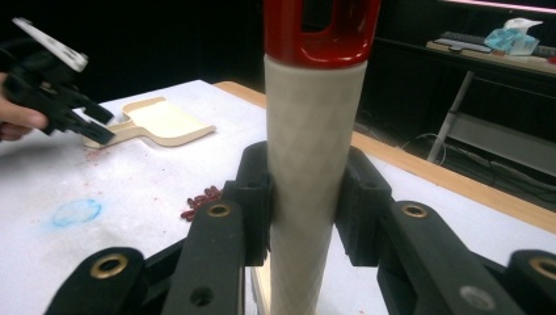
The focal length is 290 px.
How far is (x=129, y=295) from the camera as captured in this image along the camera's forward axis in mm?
51

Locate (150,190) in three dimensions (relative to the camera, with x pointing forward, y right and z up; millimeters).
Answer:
(373, -167, -44)

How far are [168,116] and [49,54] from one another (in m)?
0.22

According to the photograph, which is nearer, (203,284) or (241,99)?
(203,284)

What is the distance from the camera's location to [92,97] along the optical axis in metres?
1.16

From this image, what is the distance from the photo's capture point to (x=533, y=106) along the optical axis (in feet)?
4.33

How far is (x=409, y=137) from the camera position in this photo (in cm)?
183.8

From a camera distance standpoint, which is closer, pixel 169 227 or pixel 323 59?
pixel 323 59

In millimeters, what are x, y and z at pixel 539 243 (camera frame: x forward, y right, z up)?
(351, 324, -107)

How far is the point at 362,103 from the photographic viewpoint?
2.14 meters

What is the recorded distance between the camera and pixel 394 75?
1.84 m

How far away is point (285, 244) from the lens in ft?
0.32

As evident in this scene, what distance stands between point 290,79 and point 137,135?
1.564 feet

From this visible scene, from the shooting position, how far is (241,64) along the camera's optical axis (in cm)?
176.4

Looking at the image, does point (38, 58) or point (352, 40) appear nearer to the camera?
point (352, 40)

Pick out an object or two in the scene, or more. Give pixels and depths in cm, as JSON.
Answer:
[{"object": "brush", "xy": [315, 163], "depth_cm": 7.8}]

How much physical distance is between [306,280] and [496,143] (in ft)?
5.81

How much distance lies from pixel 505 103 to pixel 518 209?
1.25 m
